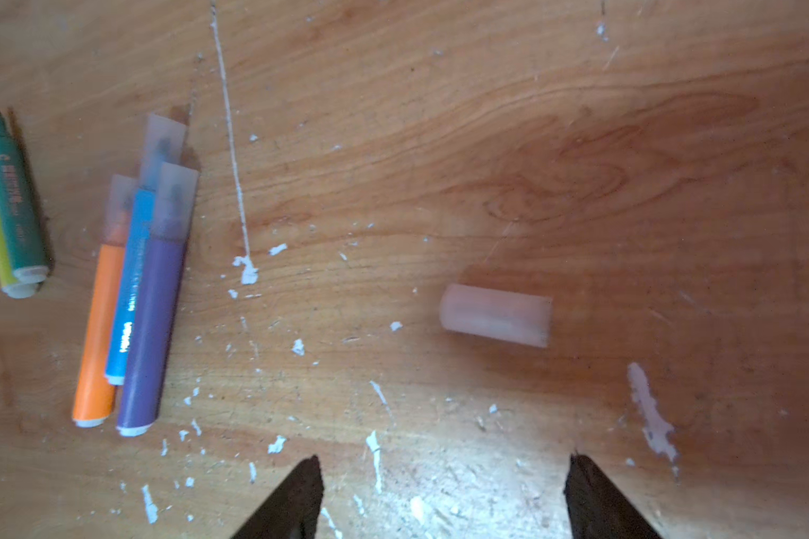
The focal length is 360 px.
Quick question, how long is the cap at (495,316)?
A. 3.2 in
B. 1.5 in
B

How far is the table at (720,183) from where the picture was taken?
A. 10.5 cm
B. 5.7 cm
A

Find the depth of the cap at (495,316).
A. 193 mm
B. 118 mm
B

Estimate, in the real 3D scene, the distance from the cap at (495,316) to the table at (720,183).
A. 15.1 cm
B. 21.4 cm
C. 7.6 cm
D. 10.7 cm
C

